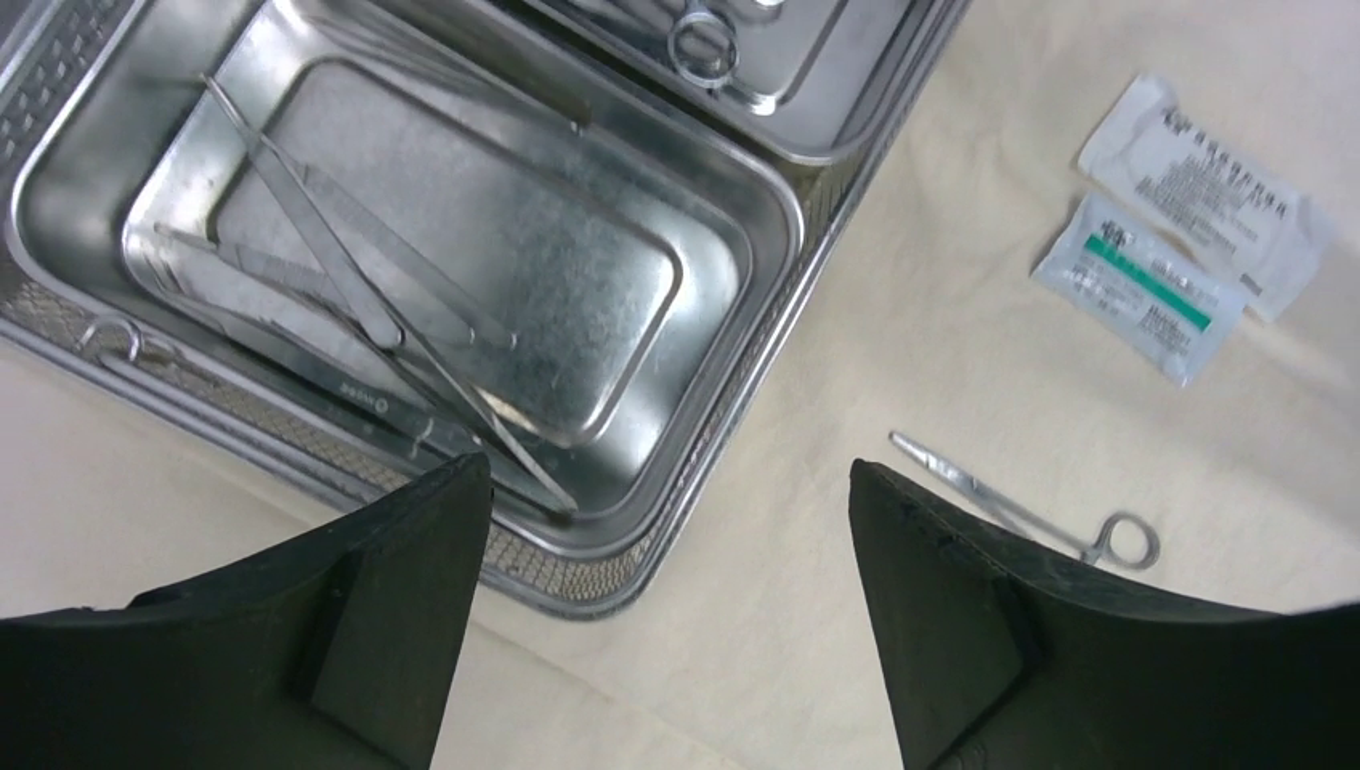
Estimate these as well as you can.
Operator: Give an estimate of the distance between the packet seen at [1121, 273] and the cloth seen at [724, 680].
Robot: 0.259 meters or so.
